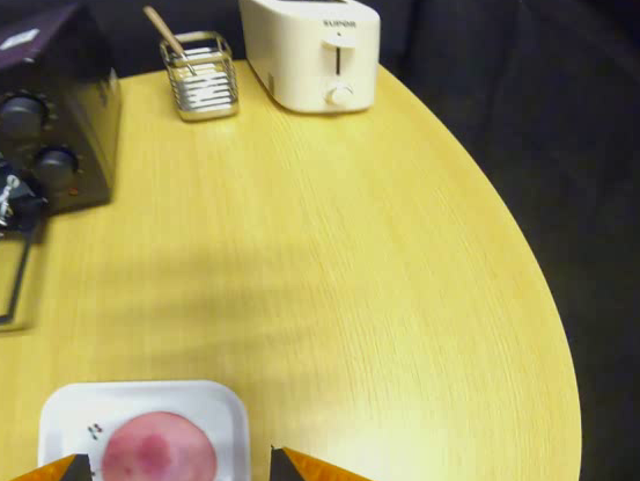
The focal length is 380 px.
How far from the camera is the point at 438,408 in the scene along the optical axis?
0.859ft

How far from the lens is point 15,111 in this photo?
7.44 inches

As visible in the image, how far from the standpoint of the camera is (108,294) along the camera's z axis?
0.893 feet

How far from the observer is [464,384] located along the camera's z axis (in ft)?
0.91

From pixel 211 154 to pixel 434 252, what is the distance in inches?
9.65

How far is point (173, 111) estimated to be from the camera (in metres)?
0.42

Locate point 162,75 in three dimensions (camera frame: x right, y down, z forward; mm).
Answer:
(-204, -294, 490)

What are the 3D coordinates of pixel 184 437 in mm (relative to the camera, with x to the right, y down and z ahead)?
(-83, 151, 209)

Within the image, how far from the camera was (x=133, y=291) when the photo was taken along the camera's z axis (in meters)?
0.28

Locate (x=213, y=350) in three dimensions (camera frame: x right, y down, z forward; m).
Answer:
(-0.076, 0.093, 0.261)

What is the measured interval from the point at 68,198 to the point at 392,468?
0.38m

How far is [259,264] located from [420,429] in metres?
0.20

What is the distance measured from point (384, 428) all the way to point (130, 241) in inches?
10.88

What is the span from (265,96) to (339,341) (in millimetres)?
352

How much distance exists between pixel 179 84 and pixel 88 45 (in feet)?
0.39

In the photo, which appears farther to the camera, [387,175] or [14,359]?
[387,175]

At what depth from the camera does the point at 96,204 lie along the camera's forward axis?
319 millimetres

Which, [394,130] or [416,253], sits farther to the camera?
[394,130]

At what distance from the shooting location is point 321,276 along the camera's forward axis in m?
0.31

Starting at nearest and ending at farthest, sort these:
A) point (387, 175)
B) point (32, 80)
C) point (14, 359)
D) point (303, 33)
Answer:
1. point (32, 80)
2. point (14, 359)
3. point (303, 33)
4. point (387, 175)

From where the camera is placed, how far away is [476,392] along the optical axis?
0.27 metres

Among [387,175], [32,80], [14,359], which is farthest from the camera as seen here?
[387,175]

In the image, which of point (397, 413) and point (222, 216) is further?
point (222, 216)
